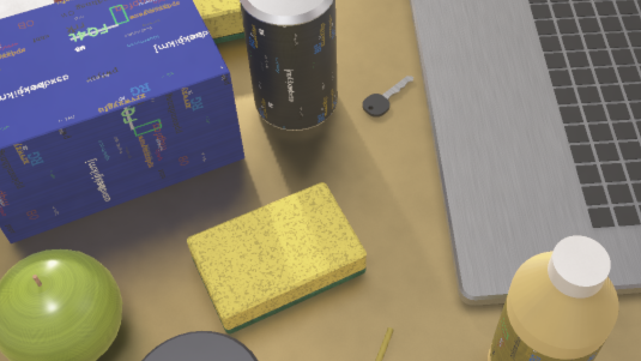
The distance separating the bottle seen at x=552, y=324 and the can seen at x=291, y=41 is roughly 25.9 cm.
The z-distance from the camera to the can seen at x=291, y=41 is 57.4 cm.
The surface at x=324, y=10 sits 56.8 cm from the camera.
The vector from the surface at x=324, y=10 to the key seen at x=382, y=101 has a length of 12.4 cm.
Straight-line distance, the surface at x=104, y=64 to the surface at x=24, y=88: 5.3 cm.
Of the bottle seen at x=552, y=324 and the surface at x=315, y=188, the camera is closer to the bottle seen at x=552, y=324.
